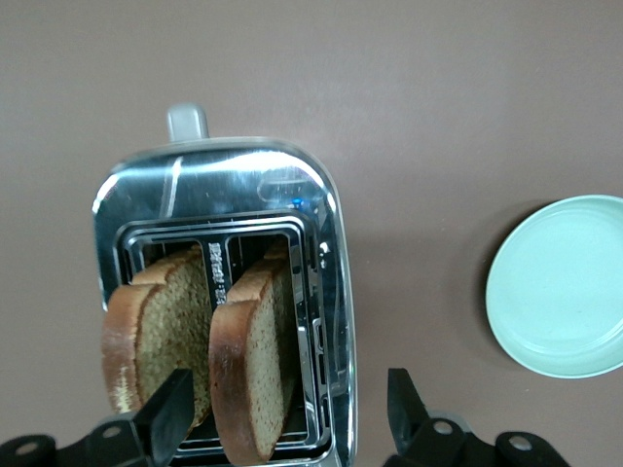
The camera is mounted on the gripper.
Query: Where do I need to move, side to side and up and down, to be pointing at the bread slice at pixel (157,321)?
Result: 7.5 centimeters left and 1.3 centimeters up should do it.
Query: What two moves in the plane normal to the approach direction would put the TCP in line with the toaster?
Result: Move 4.0 centimeters left and 8.1 centimeters up to align with the toaster.
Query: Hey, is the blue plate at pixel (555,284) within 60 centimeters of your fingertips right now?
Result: Yep
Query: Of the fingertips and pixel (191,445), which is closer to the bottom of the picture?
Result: Pixel (191,445) is closer to the bottom edge than the fingertips.
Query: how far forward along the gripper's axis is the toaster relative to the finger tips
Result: Around 5.9 centimeters forward.
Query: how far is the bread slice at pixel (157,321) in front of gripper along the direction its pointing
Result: Estimated 4.1 centimeters.
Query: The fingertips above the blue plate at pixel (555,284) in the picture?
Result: Nope.
